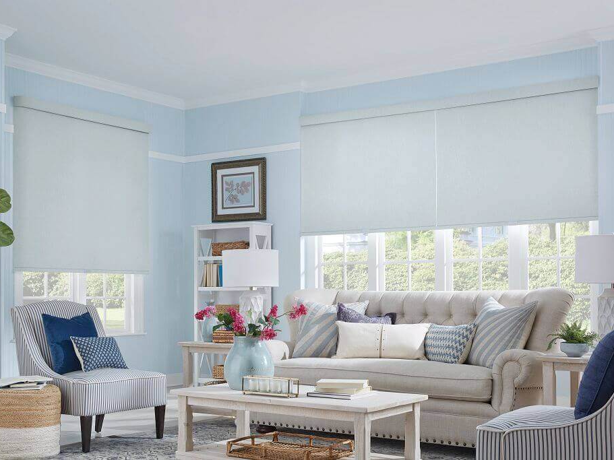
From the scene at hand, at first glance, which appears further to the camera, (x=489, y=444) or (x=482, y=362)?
(x=482, y=362)

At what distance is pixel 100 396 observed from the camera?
14.5ft

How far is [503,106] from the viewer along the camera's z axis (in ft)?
19.3

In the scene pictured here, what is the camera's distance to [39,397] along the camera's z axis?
4205 millimetres

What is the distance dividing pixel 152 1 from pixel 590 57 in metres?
3.13

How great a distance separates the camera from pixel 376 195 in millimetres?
6424

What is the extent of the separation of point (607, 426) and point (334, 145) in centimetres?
431

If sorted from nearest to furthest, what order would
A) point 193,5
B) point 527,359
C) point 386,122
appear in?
point 527,359 < point 193,5 < point 386,122

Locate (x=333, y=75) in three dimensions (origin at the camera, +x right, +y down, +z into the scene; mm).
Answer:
(234, -1348, 6646)

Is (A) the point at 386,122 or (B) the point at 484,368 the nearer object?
(B) the point at 484,368

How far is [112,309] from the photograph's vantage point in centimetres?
689

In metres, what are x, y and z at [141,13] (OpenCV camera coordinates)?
(-1.10, -1.44, 5.10)

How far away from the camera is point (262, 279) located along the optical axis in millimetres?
5792

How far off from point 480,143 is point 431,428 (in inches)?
97.9

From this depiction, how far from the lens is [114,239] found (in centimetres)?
673

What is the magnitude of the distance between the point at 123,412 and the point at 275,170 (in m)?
2.51

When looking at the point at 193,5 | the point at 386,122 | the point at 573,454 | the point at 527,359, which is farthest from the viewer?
the point at 386,122

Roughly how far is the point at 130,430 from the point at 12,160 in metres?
2.26

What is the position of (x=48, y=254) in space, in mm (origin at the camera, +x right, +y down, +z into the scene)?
(-2078, 195, 6129)

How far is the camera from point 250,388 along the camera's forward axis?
3860mm

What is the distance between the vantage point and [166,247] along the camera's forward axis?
730 centimetres

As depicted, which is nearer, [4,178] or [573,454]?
[573,454]

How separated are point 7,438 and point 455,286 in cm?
355
